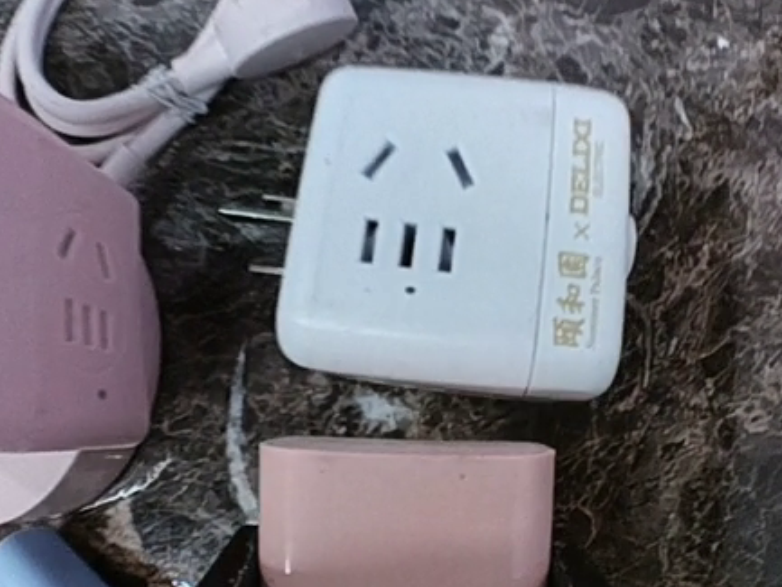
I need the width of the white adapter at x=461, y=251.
2.3 in
